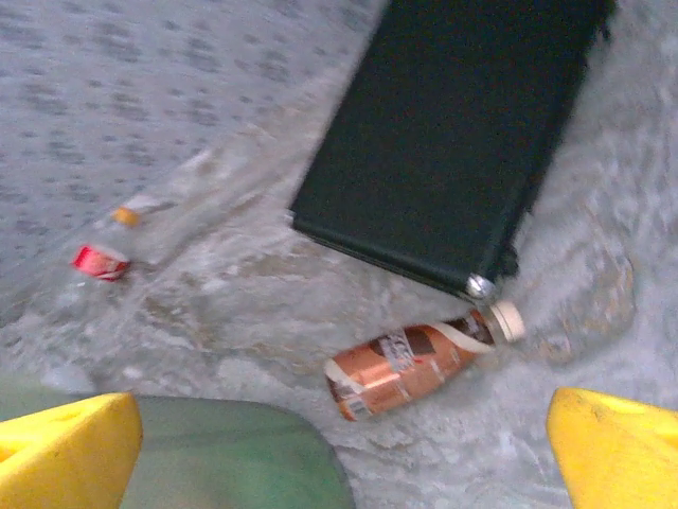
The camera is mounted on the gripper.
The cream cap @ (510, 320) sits 32.5 centimeters from the camera.
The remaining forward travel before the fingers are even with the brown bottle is 18.4 centimeters.
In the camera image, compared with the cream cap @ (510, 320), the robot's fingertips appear lower.
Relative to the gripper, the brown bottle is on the right.
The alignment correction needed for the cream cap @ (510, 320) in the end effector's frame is 13.4 centimeters to the right and 11.4 centimeters down.
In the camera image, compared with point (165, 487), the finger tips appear higher.
